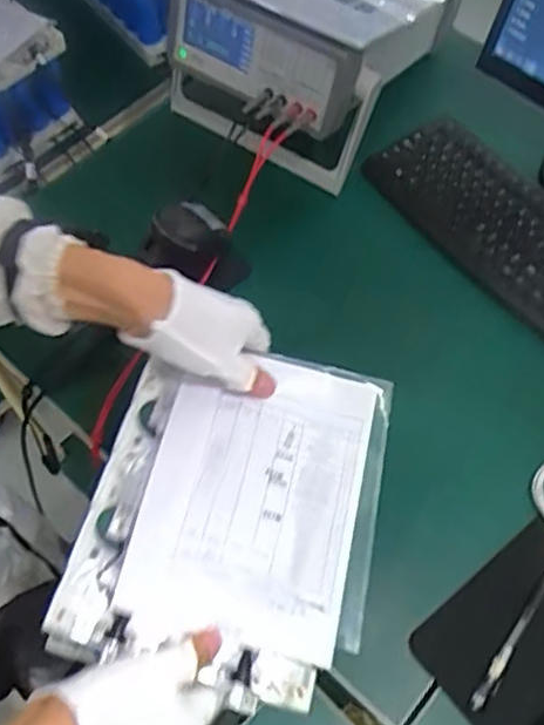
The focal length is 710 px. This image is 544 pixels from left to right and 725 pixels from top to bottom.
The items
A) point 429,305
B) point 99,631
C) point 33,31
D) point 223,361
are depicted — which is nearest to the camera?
point 99,631

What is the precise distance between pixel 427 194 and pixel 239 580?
592 millimetres

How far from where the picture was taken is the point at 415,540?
721 millimetres

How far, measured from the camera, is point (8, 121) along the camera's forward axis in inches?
40.68

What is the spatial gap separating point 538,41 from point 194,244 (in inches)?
19.91

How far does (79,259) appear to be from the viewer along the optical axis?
491 mm

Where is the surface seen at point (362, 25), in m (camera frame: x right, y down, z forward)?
(0.102, -0.381, 0.806)

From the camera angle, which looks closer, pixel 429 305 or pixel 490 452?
pixel 490 452

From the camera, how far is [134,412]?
52.1 centimetres

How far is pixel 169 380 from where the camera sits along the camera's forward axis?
536 mm

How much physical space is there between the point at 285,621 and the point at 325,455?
12.3cm

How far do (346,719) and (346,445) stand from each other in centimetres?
31.9

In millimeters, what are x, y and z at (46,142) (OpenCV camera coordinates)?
(-360, -350, 1121)

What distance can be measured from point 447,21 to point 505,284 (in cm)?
42.9

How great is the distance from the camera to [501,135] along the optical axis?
972 mm

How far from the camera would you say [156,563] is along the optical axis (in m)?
0.475

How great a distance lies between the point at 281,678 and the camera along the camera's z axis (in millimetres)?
459

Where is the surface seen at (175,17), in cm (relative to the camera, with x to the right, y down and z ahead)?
(-11.7, -41.7, 85.2)

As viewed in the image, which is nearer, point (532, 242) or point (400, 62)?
point (532, 242)

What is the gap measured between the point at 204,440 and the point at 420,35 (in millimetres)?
798

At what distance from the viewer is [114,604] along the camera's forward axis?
18.03 inches

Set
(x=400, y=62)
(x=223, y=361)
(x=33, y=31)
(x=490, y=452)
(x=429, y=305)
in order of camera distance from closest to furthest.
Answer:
1. (x=223, y=361)
2. (x=490, y=452)
3. (x=429, y=305)
4. (x=33, y=31)
5. (x=400, y=62)

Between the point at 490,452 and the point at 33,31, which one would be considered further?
the point at 33,31
